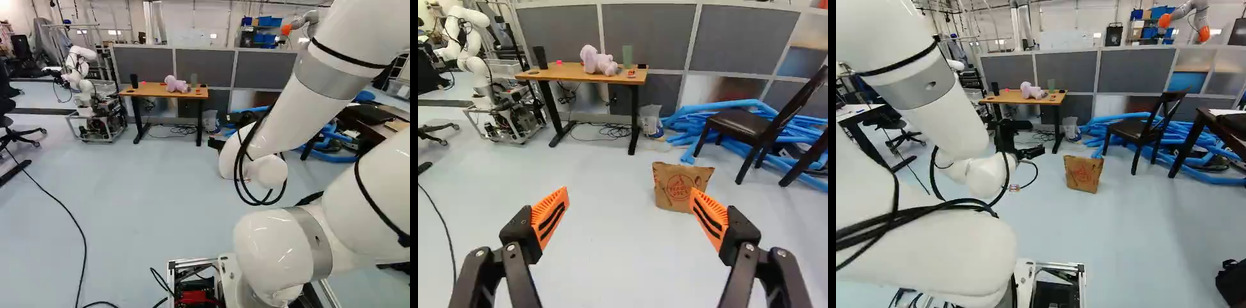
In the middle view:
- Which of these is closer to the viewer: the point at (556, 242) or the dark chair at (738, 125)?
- the point at (556, 242)
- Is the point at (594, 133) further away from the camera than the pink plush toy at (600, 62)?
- yep
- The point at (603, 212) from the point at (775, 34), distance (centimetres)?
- ~210.7 centimetres
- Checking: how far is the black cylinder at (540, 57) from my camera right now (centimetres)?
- ~131.4 centimetres
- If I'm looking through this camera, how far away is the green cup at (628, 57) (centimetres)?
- ~131.9 centimetres
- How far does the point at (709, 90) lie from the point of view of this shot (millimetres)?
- ~1655 millimetres
